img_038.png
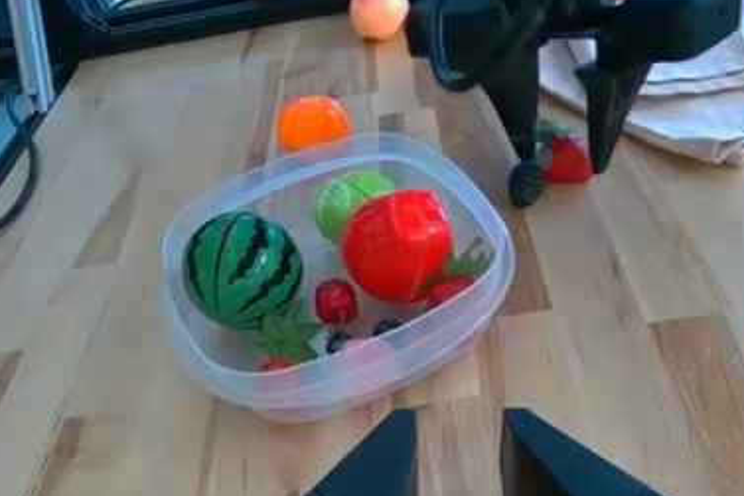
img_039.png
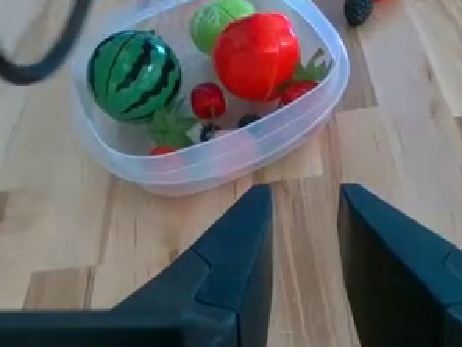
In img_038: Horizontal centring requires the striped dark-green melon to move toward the right.
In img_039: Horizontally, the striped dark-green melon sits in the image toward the left.
